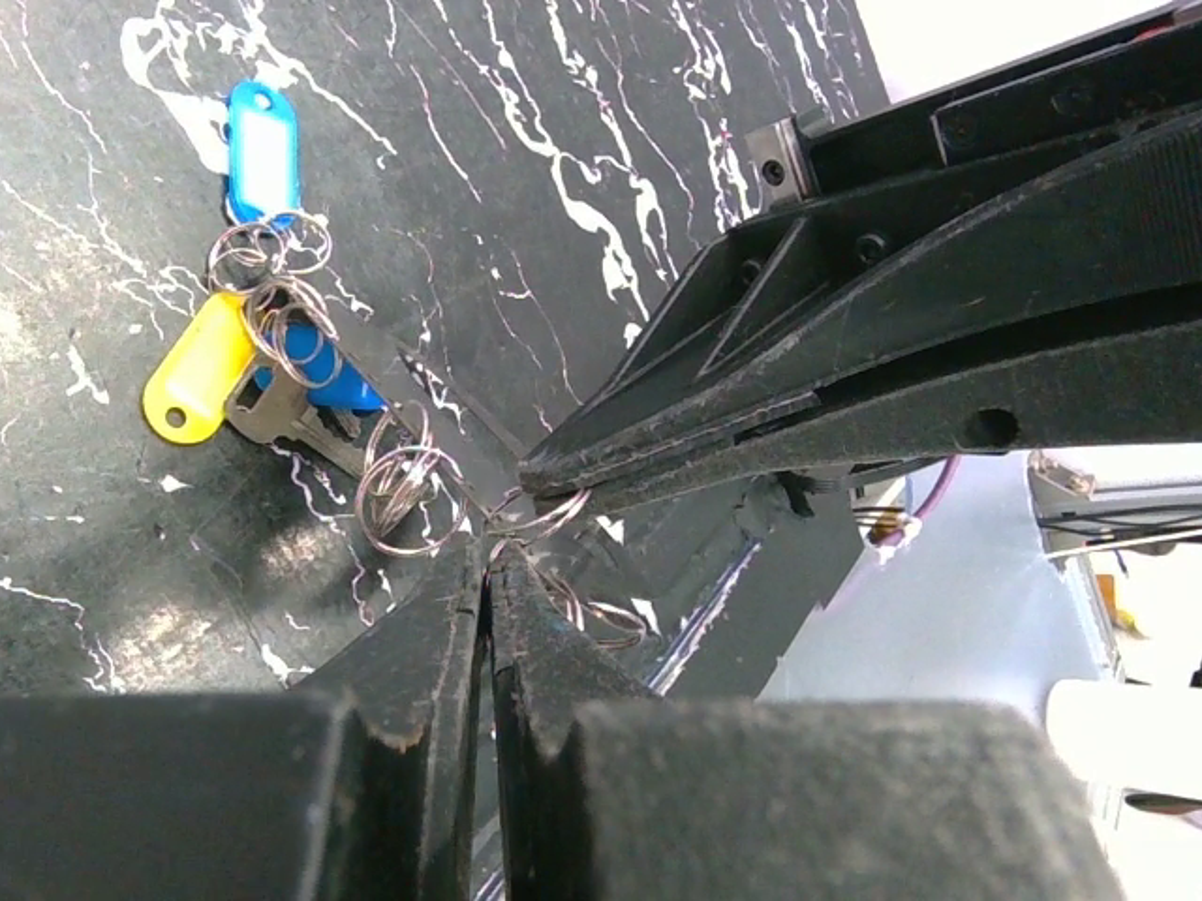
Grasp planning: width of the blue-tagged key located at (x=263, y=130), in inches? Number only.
0.8

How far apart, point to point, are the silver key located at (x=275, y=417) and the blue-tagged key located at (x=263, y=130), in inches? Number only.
3.5

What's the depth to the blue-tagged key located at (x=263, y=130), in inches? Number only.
9.6

